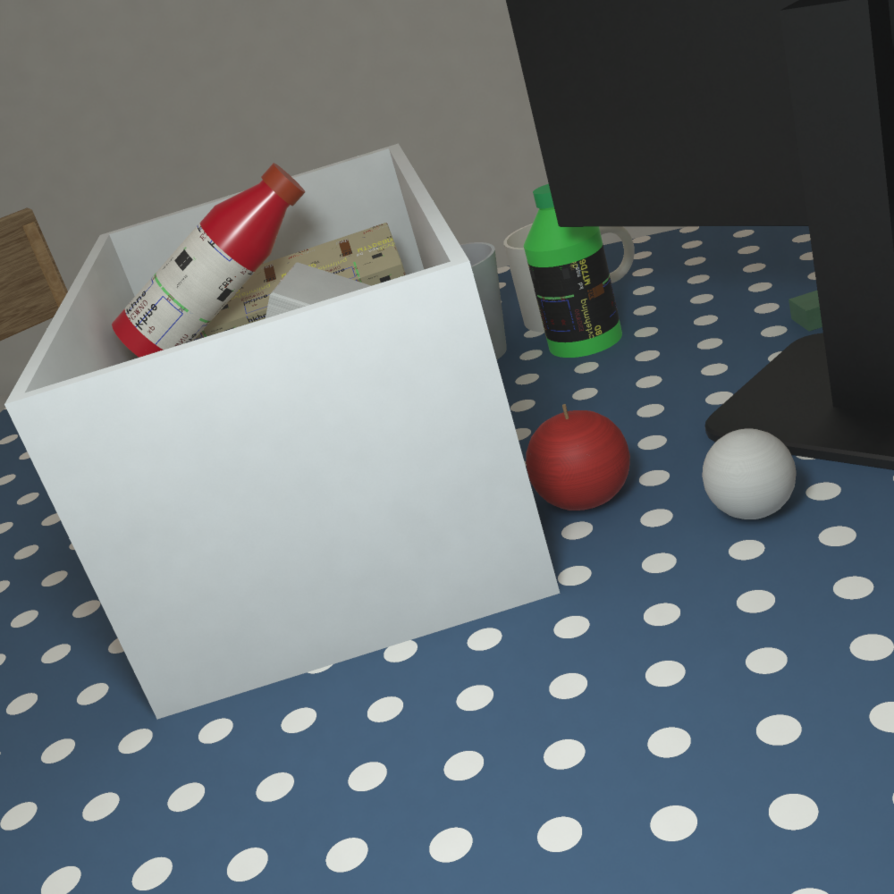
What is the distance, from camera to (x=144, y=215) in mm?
3879

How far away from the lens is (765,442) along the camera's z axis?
701mm

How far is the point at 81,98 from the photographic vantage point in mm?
3717

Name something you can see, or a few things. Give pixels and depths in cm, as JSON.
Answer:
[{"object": "bottle", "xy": [570, 283], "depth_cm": 99.6}]

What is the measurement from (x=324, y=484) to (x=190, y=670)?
5.81 inches

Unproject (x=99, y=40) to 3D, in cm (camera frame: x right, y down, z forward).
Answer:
(-109.4, -128.0, 362.3)

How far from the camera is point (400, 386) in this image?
0.641 metres

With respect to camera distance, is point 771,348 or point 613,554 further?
point 771,348

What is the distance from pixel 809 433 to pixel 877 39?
25.4 cm

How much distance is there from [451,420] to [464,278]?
0.083 metres

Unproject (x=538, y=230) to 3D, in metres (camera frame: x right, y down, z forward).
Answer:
(0.079, -0.188, 0.995)

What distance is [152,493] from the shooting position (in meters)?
0.647

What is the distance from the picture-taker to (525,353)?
1.069 metres

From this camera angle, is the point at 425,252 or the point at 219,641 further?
the point at 425,252

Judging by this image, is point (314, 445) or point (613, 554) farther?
point (613, 554)

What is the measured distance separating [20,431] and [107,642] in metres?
0.236

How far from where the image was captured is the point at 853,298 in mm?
751

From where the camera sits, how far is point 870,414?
30.79 inches
